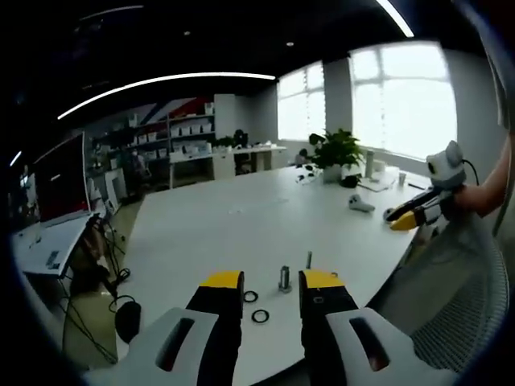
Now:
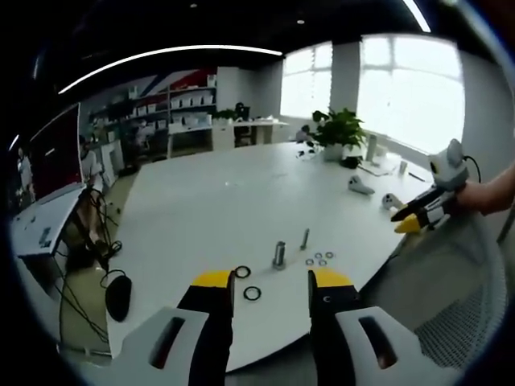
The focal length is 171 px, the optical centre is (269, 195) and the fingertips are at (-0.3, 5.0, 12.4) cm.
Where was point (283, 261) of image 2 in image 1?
[289, 284]
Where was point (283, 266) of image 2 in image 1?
[289, 289]
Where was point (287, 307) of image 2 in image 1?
[294, 327]
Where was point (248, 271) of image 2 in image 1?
[255, 295]
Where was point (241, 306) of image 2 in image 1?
[249, 328]
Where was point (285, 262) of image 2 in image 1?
[290, 285]
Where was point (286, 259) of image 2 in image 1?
[291, 282]
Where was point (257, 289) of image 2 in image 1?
[265, 312]
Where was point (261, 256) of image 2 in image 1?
[267, 280]
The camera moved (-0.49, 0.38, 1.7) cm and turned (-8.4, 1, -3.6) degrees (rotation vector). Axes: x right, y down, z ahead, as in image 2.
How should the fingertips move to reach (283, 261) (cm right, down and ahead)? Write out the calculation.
In image 1: (289, 284)
Lens distortion: small
With the camera's turn undone = (289, 284) rotated by (8.4, -1, 3.6) degrees = (280, 255)
Shift in y = 255 − 261 = -6 px, too small to triangulate
Estimated depth ≈ 35.2 cm
Right of the camera ≈ 3.1 cm
Down from the camera ≈ 14.3 cm
From the fingertips = (right, down, depth) − fingertips = (3.1, 14.3, 35.2) − (-0.3, 5.0, 12.4) = (3.4, 9.3, 22.8) cm
If I closed now, would that point be between the fingertips? no
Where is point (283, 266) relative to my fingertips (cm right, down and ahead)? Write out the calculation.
In image 1: (289, 289)
Lens distortion: too large to triangulate
Estimated depth ≈ 34.6 cm
Right of the camera ≈ 3.1 cm
Down from the camera ≈ 15.2 cm
From the fingertips = (right, down, depth) − fingertips = (3.1, 15.2, 34.6) − (-0.3, 5.0, 12.4) = (3.4, 10.2, 22.2) cm
If I closed now, would that point be between the fingertips? no
